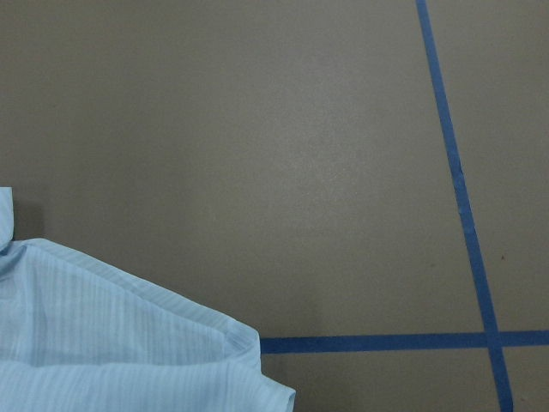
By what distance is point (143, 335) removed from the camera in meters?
0.251

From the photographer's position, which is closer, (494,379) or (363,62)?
(494,379)

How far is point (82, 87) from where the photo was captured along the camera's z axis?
1.075ft

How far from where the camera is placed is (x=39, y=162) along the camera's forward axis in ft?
0.984

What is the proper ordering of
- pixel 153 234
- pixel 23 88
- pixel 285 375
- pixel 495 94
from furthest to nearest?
pixel 495 94 > pixel 23 88 > pixel 153 234 > pixel 285 375

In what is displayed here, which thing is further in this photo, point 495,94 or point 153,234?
point 495,94

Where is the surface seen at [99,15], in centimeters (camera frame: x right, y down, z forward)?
(-16.0, -17.1, 35.8)

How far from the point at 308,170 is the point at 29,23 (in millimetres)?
281

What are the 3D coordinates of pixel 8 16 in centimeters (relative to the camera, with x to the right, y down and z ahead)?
(-23.9, -16.8, 35.1)

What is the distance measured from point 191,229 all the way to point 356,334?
0.136 metres

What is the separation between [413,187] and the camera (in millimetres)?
312

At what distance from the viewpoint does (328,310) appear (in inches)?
10.68

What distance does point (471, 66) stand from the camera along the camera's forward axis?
1.190 feet

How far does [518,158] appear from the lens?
1.077 ft

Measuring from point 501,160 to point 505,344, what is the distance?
5.78 inches

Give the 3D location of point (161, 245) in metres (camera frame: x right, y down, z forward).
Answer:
(-0.081, 0.029, 0.281)

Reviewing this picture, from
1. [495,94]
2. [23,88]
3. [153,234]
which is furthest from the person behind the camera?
[495,94]

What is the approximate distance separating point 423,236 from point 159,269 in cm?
19.3

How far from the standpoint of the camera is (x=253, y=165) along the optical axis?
310 millimetres

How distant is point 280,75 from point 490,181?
19.4 centimetres

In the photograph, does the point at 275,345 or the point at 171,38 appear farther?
the point at 171,38

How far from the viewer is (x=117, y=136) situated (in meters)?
0.313
